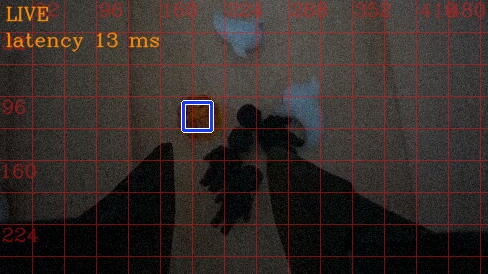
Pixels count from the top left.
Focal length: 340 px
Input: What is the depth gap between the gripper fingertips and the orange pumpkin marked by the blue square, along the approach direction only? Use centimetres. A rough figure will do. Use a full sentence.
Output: For the fingertips to be even with the orange pumpkin marked by the blue square, the arm must advance 6 centimetres.
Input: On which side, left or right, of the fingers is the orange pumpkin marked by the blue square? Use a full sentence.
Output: Relative to the end effector, the orange pumpkin marked by the blue square falls on the left.
